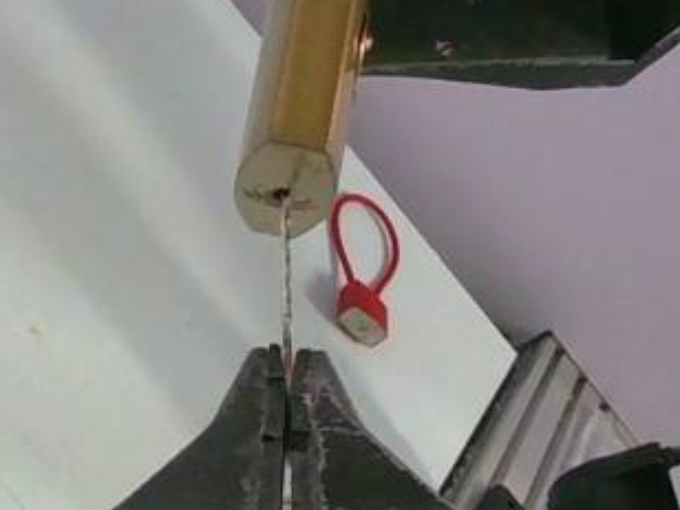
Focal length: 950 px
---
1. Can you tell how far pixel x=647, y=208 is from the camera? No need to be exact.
73 centimeters.
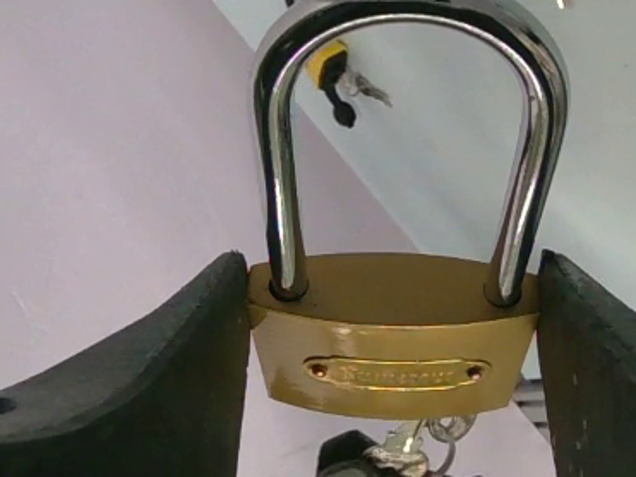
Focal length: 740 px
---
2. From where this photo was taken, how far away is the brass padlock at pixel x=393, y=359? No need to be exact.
15 centimeters.
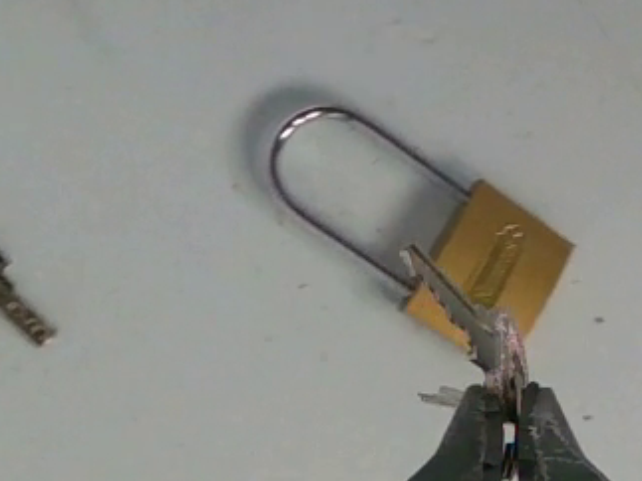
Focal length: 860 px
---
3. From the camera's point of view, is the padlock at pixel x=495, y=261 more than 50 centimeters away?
No.
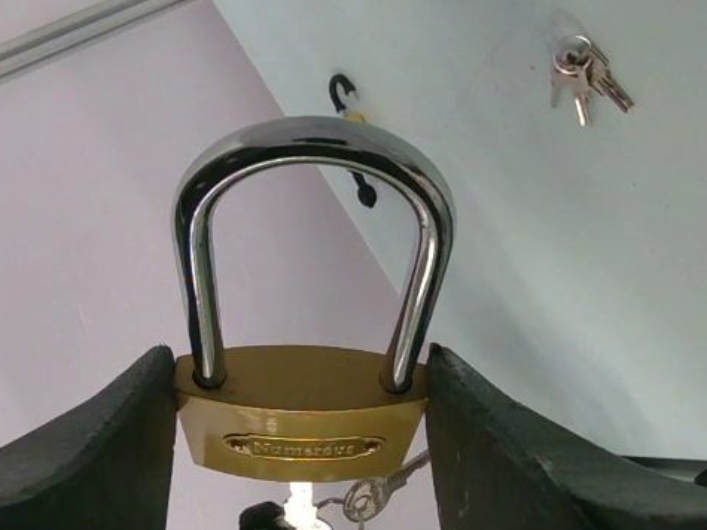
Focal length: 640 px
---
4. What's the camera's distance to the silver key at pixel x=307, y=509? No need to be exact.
19 centimeters.
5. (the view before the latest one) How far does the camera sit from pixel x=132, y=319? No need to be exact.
30 centimeters.
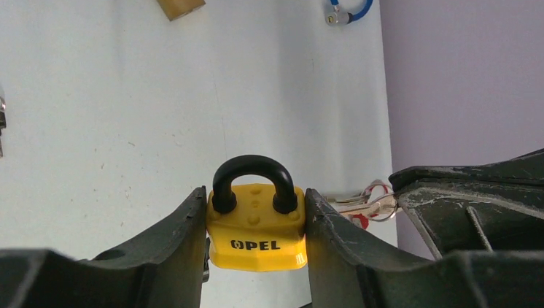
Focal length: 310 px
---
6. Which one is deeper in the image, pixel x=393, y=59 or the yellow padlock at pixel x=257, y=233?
Pixel x=393, y=59.
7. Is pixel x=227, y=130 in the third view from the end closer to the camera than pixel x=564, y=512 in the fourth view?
No.
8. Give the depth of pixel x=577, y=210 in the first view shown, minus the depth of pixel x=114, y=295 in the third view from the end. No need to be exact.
45 centimeters.
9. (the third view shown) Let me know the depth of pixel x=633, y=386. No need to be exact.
33 centimeters.
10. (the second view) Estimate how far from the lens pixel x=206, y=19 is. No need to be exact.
85 centimeters.
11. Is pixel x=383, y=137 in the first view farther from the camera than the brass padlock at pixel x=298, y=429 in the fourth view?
Yes.
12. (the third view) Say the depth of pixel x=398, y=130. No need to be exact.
32 centimeters.
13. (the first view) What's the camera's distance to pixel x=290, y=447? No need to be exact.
10 centimeters.
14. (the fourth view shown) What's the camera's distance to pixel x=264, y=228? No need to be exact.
82 centimeters.
